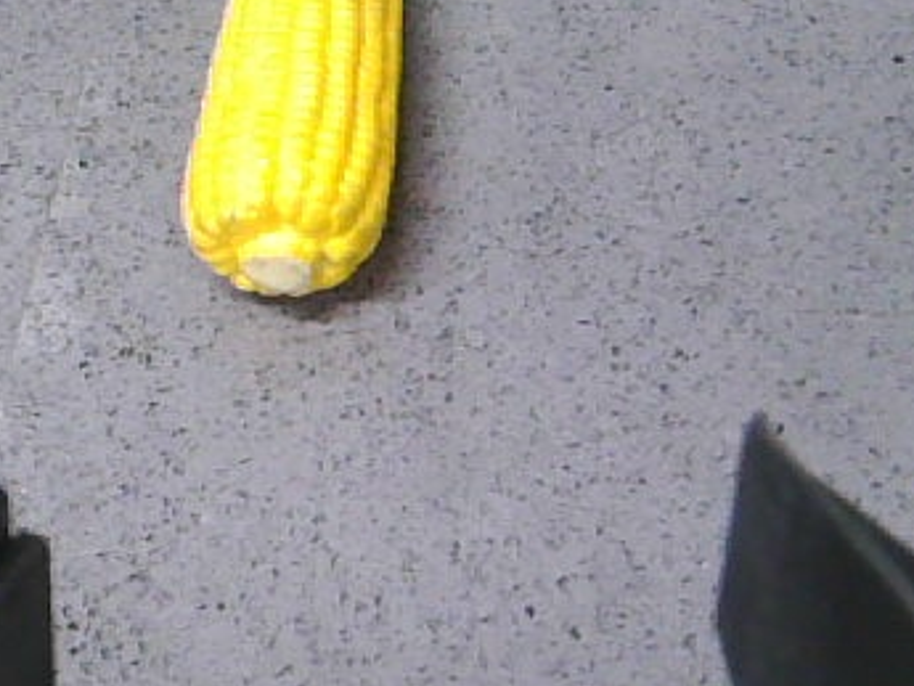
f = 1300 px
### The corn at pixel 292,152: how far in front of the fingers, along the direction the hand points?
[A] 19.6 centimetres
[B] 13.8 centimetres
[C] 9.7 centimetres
A

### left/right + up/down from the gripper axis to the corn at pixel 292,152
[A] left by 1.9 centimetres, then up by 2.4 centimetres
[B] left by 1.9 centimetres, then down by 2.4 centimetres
B

